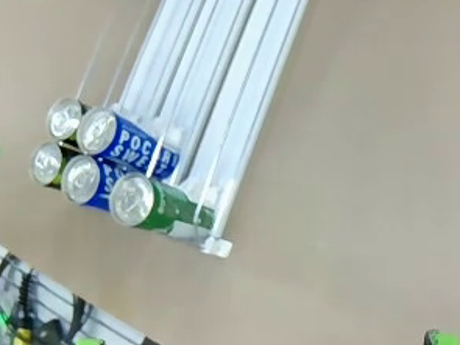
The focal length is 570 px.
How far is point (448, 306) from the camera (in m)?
0.542
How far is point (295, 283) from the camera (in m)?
0.605
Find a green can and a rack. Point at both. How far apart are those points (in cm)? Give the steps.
Green can: at (144, 203), depth ≈ 53.0 cm
Rack: at (200, 86), depth ≈ 69.8 cm
Difference in the image plane ≈ 13.9 cm
Depth difference = 69.8 - 53.0 = 16.8 cm
Distance = √(difference in the image plane² + depth difference²) = √(13.9² + 16.8²) = 21.8 cm
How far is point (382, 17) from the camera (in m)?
0.634
